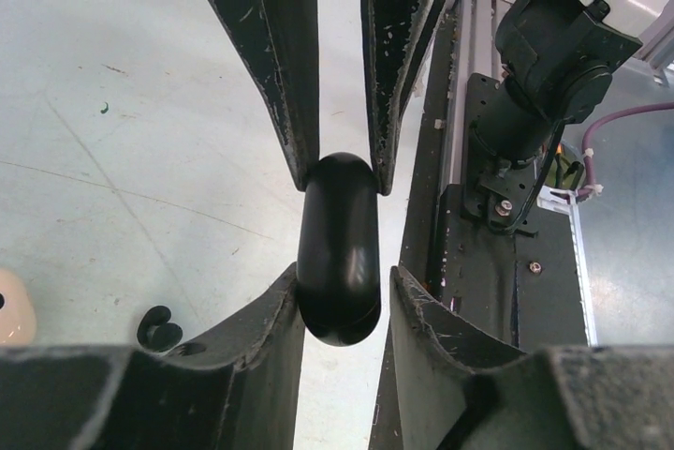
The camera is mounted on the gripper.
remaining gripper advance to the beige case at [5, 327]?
0.7 centimetres
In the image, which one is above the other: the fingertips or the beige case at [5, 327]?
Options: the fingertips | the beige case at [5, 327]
the fingertips
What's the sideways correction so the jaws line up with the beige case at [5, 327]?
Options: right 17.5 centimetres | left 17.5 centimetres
left 17.5 centimetres
